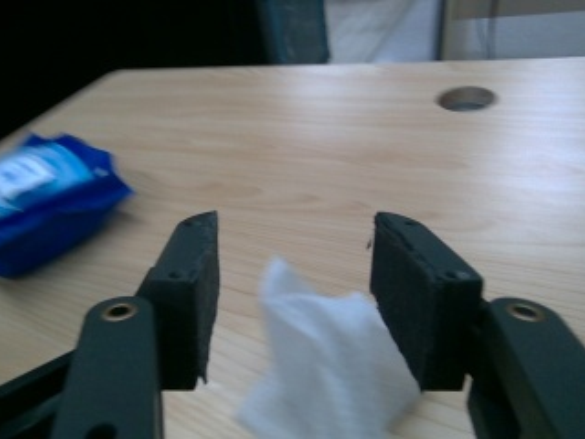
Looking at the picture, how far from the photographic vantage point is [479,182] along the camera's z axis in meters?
0.286

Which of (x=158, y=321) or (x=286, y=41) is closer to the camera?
(x=158, y=321)

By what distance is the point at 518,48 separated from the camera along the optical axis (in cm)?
138.3

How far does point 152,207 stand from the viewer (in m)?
0.335

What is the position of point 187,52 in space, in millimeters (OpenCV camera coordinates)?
(-378, -601, 1397)

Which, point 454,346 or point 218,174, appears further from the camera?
point 218,174

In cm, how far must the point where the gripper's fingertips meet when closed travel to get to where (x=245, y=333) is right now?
13.0

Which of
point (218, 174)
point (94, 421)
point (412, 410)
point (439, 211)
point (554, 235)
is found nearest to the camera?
point (94, 421)

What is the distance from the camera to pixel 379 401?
0.609ft

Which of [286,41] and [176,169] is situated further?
[286,41]

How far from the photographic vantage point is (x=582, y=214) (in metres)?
0.249

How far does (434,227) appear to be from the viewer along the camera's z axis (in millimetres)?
261

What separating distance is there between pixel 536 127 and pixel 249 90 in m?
0.303

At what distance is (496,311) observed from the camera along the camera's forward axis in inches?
2.69

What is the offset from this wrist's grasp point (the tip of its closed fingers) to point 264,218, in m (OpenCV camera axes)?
(-0.022, -0.007, 0.185)

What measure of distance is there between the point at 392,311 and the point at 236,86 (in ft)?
1.508

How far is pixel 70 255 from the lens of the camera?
12.08 inches

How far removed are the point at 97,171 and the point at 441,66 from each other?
36.0cm

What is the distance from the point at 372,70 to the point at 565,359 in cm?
44.7

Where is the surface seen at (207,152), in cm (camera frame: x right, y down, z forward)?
(-8.4, -6.6, 38.7)

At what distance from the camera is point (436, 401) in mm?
183

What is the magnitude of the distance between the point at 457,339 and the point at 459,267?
13 millimetres

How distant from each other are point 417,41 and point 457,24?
719 mm

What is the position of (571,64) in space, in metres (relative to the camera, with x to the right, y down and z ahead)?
(0.255, -0.142, 0.382)

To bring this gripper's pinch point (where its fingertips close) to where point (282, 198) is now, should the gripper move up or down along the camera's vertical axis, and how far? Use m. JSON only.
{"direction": "up", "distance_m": 0.023}

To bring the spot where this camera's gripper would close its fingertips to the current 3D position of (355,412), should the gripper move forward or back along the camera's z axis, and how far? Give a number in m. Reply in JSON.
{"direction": "forward", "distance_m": 0.071}

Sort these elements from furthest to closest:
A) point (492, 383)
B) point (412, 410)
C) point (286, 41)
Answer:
point (286, 41) → point (412, 410) → point (492, 383)
